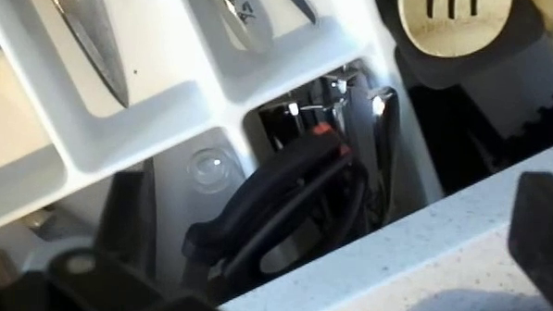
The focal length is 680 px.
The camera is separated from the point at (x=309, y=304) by 0.313 m.
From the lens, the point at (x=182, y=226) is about 0.436 m away.
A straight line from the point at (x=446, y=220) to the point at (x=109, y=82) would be 0.203 m long.
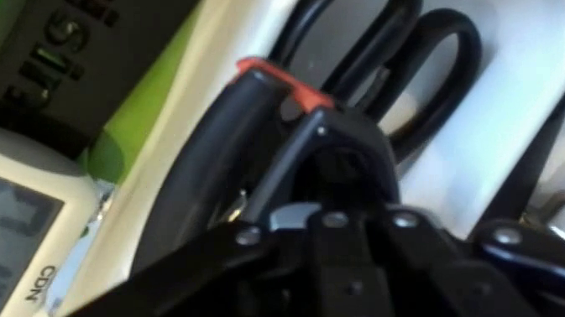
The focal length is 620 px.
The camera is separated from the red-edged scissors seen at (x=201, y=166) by 0.161 m.
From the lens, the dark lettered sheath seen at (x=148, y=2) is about 0.188 m away.
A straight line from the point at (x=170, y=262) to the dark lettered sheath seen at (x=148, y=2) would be 0.105 m long.
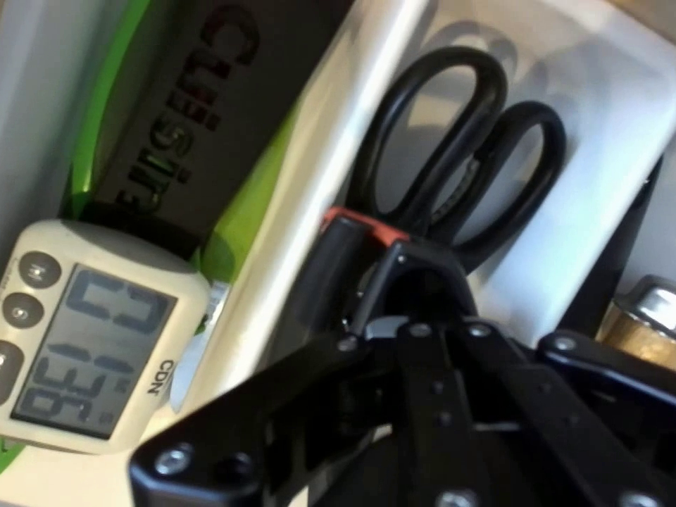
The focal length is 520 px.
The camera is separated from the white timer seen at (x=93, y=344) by 0.172 m.
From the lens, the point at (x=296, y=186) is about 0.178 m away.
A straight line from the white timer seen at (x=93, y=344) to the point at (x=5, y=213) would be 0.050 m long.
